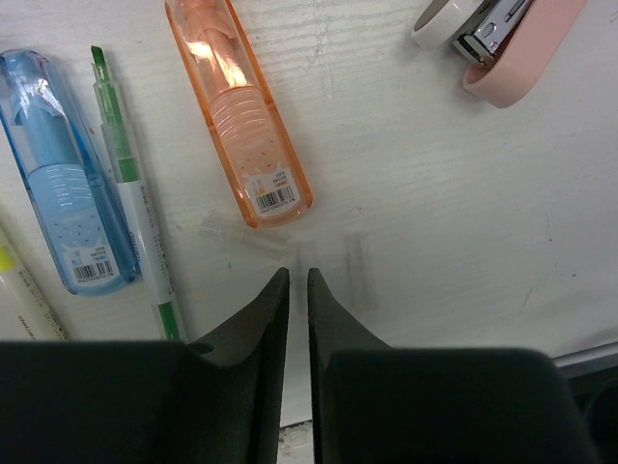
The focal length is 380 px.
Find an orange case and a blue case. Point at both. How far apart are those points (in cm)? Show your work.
Orange case: pixel (237, 107), depth: about 12.5 cm
Blue case: pixel (63, 178), depth: about 12.6 cm
Gap across the image: about 6.4 cm
Depth gap = 12.6 - 12.5 = 0.1 cm
Total distance = sqrt(gap across the image^2 + depth gap^2) = sqrt(6.4^2 + 0.1^2) = 6.4 cm
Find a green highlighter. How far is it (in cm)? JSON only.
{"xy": [130, 193], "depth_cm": 13.5}
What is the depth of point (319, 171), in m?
0.146
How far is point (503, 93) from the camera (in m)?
0.125
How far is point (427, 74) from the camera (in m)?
0.140
